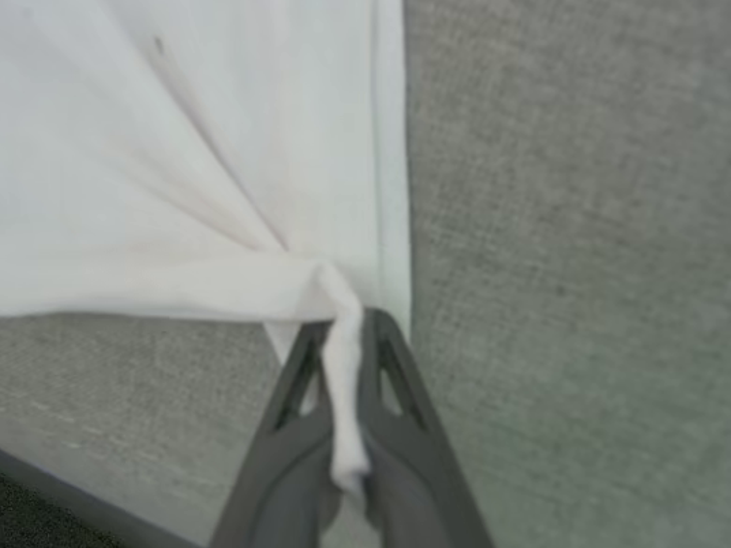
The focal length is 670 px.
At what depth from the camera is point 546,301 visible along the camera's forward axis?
109mm

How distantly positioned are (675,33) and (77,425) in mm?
141

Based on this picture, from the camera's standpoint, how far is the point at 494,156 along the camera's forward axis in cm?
11.0

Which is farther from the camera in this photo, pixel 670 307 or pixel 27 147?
pixel 27 147

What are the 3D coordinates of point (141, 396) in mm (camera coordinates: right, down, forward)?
(-48, 26, 140)

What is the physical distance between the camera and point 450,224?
111mm

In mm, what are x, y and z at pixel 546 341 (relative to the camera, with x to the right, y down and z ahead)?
(29, 11, 109)

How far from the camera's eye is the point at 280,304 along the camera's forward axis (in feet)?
0.39

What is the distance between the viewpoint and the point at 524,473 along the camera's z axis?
111mm

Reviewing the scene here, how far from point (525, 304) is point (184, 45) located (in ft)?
0.25

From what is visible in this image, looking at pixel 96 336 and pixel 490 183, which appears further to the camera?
pixel 96 336

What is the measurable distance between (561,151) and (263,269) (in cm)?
5.5

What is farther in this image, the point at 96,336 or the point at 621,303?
the point at 96,336

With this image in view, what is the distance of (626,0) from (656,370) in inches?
2.32

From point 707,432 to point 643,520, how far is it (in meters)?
0.02

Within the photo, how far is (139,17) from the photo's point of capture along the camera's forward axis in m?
0.12

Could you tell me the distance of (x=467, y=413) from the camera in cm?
11.2

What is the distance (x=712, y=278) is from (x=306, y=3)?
3.18 inches

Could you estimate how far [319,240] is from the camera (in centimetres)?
12.0

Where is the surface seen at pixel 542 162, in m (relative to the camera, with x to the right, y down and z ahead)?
(0.028, -0.018, 0.109)

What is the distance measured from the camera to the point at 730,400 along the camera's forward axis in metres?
0.10
